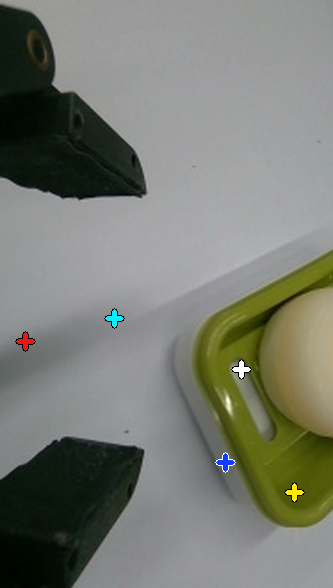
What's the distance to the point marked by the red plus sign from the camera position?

159 millimeters

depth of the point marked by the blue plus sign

166 millimeters

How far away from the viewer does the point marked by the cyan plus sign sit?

176 millimeters

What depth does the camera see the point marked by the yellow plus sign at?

170 millimeters

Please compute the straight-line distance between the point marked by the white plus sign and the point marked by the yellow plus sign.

56 millimeters

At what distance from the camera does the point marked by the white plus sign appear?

191 millimeters

